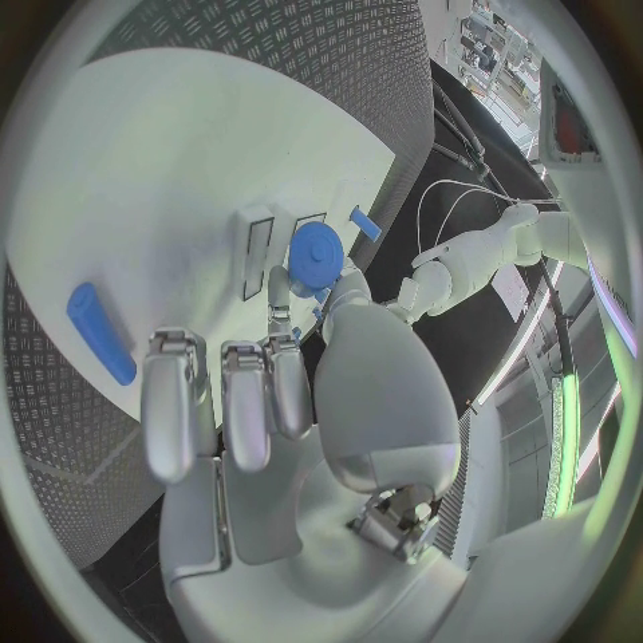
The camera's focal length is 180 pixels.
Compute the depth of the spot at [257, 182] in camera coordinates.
~9 cm.

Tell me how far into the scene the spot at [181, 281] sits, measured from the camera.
~9 cm.

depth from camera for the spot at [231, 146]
~6 cm.

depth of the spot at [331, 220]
~19 cm.

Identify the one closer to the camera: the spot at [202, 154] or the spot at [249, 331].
The spot at [202, 154].

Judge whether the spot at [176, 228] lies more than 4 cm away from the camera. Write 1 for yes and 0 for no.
1

